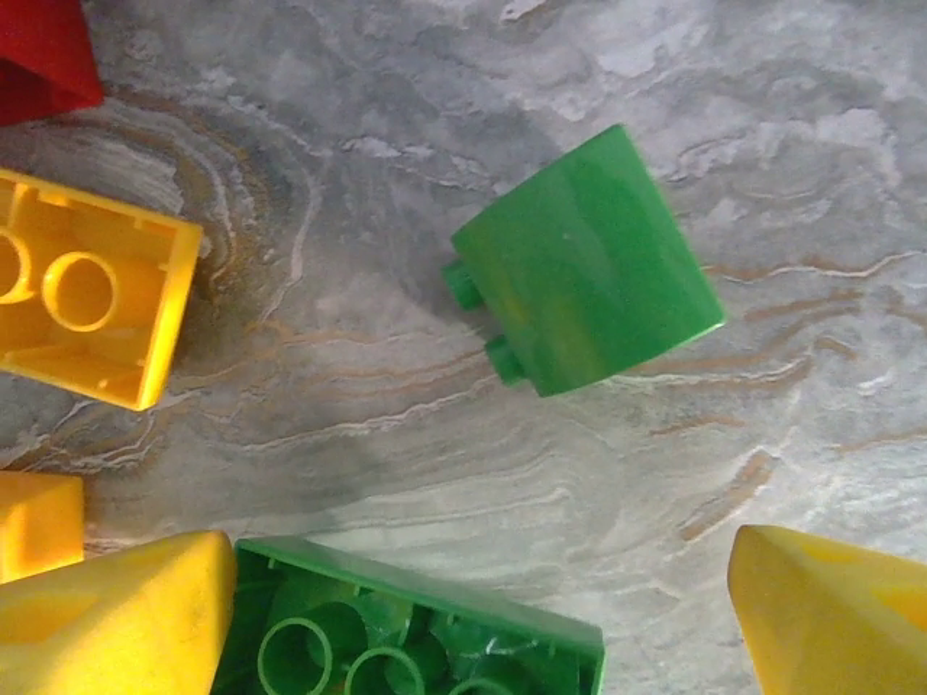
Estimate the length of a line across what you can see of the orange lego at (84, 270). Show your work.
Actual size ≈ 3.1 cm
Opposite edges: (52, 383), (105, 198)
Size in the image = √((105 − 52)² + (383 − 198)²) = 192 px
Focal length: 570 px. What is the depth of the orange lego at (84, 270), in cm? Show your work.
Distance from the camera = focal length × actual size ÷ size in the image = 570 × 3.1 ÷ 192 = 9.2 cm
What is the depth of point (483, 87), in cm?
10.7
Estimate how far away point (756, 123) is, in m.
0.11
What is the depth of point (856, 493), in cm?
11.2
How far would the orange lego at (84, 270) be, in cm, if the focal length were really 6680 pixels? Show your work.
Distance from the camera = focal length × actual size ÷ size in the image = 6680 × 3.1 ÷ 192 = 107.9 cm
